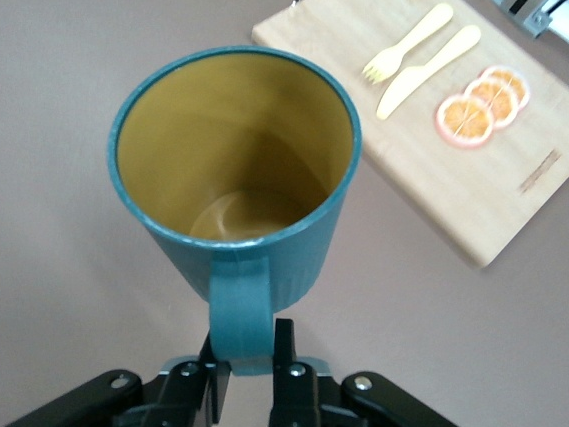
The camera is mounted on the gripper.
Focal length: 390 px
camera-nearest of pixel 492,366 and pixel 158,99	Pixel 158,99.
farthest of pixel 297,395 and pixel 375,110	Pixel 375,110.
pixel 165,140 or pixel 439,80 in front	Pixel 165,140.
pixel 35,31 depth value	38.7 centimetres.
